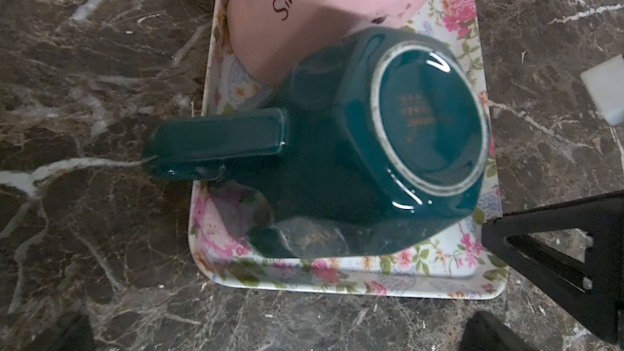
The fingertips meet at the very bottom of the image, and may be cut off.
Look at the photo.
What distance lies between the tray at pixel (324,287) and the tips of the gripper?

11.0 centimeters

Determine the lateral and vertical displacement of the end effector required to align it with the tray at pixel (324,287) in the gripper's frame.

right by 2.7 centimeters, down by 7.3 centimeters

